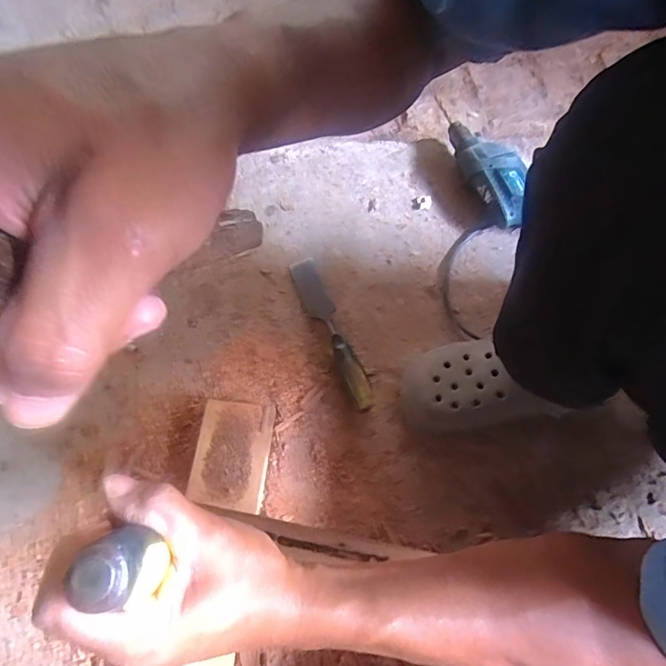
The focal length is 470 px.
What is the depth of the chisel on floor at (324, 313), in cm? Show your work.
Edges: (297, 263), (368, 409)
True size: about 21.4 cm
Size in the image = sqrt((368 - 297)^2 + (409 - 263)^2) = 162 px
Depth = focal length * true size / size in the image = 470 * 21.4 / 162 = 62.1 cm
